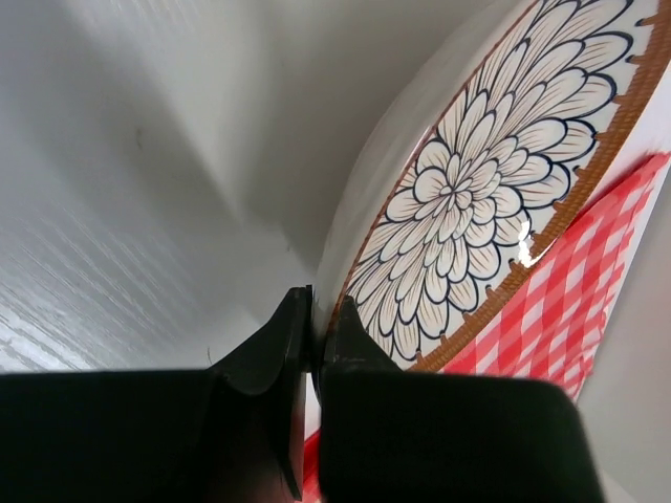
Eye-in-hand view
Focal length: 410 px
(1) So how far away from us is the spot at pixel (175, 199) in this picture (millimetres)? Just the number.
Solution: 131
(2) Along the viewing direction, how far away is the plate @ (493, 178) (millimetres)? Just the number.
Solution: 201
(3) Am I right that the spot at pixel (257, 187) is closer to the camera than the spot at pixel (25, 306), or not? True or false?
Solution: False
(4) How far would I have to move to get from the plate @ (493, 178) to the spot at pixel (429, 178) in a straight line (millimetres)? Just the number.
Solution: 48
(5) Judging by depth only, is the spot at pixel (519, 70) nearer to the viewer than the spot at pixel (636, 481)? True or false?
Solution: True
